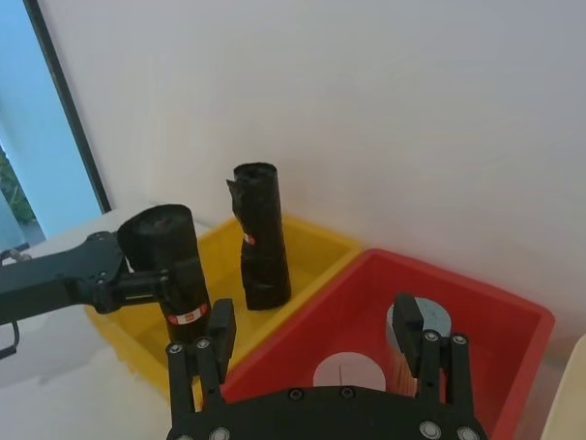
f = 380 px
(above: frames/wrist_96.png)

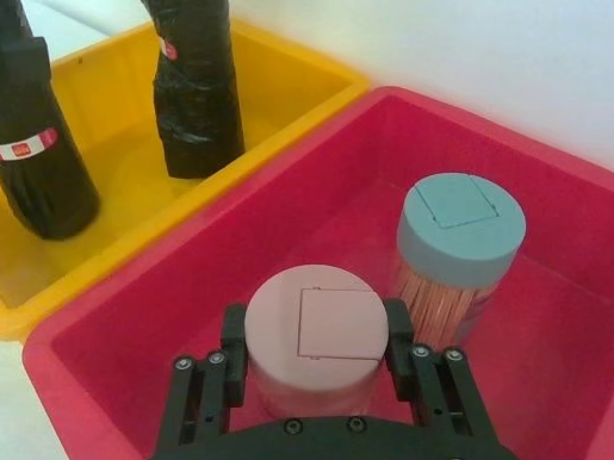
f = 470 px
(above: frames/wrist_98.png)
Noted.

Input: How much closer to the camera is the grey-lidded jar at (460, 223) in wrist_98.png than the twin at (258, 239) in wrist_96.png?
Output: 195mm
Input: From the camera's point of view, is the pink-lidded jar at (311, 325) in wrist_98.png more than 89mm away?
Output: yes
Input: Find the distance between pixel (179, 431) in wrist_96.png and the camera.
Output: 100mm
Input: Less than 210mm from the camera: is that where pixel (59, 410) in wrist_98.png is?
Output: yes
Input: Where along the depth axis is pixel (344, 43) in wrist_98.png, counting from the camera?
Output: 308mm
